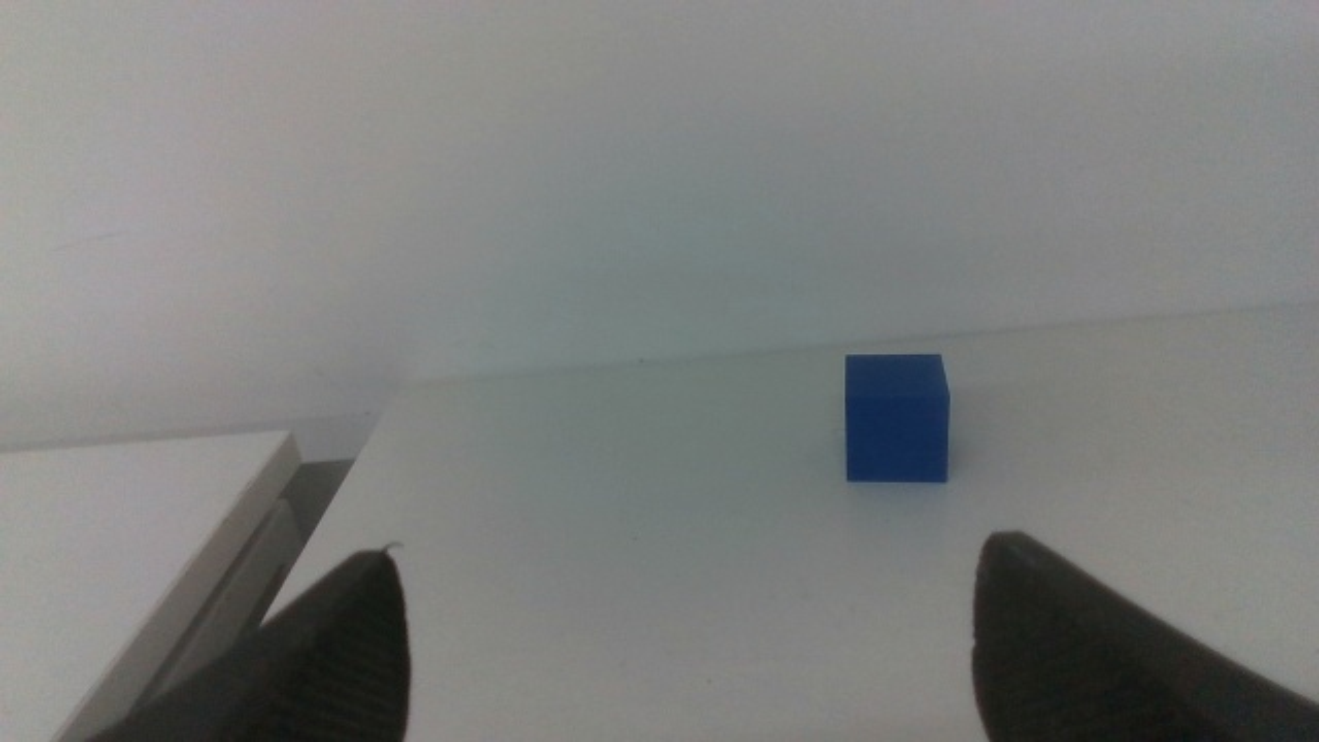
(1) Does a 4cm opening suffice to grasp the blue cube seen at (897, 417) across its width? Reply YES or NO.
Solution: NO
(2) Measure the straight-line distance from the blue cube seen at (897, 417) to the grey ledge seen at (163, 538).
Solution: 40.0cm
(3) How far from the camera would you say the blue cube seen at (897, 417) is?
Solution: 47.1cm
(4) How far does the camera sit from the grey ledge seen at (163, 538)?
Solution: 51.3cm
